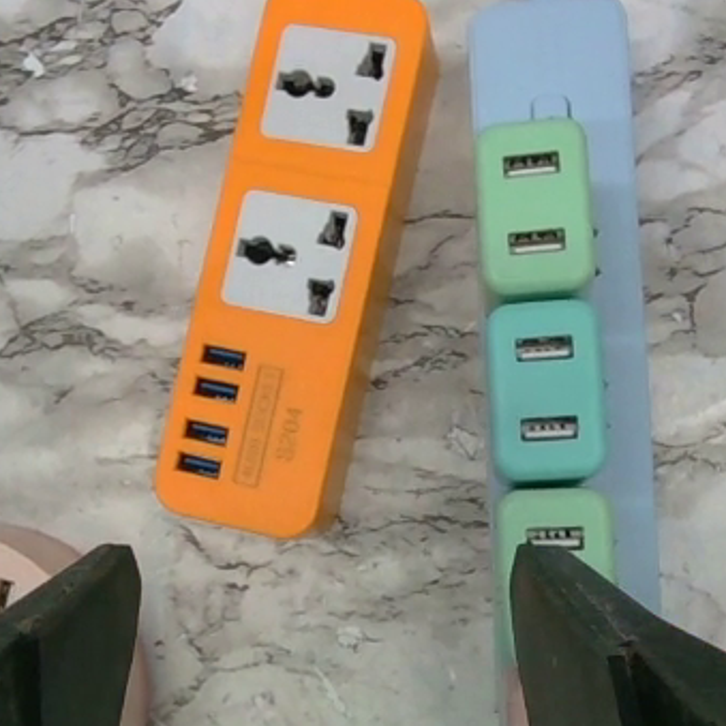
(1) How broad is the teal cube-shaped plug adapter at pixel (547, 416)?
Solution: 2.5 centimetres
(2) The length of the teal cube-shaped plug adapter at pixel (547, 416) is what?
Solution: 4.1 centimetres
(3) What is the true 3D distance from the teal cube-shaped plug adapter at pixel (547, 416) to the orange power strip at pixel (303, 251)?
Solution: 9.3 centimetres
